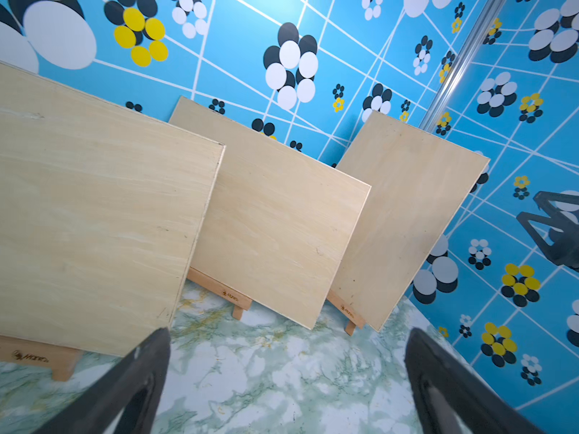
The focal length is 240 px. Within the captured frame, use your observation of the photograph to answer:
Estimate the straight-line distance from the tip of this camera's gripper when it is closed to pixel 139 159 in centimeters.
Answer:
33.9

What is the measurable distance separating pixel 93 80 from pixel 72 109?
0.181 meters

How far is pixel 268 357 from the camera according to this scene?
1.557 ft

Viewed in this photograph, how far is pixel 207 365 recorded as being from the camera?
0.420 meters

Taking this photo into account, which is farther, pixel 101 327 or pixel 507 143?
pixel 507 143

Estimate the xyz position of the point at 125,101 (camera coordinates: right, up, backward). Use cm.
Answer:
(-33.6, 22.2, -47.6)

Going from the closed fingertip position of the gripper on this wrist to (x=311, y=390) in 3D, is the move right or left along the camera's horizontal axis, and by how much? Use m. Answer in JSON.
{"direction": "right", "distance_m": 0.042}

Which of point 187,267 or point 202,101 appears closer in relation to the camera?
point 187,267

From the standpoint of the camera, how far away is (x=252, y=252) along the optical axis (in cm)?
51.9

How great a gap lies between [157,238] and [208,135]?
0.270 metres

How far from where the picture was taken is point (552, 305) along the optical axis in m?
0.609

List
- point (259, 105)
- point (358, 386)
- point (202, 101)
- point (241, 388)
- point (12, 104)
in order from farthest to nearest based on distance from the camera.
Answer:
1. point (259, 105)
2. point (202, 101)
3. point (358, 386)
4. point (241, 388)
5. point (12, 104)

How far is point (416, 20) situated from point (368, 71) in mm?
183

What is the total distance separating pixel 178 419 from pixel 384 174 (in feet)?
2.023

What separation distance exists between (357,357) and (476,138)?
2.317 feet

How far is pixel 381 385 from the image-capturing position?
0.519 m

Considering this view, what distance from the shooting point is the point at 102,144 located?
1.063 ft

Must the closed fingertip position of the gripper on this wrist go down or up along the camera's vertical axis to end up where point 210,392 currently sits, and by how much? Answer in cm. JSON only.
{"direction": "down", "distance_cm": 21.0}

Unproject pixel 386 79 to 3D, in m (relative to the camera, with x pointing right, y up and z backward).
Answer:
(0.291, 0.389, -0.724)

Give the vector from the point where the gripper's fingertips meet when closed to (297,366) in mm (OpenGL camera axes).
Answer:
(18, -222, -386)

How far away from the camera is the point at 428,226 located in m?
0.571

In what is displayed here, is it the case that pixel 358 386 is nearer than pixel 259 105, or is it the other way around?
pixel 358 386

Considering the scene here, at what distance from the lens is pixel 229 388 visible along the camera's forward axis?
0.404 meters

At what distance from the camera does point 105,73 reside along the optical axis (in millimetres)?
440

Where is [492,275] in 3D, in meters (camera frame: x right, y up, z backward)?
(0.569, -0.153, -0.708)

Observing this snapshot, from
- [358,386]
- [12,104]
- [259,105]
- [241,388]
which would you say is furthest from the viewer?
[259,105]

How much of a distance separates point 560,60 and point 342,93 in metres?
0.551
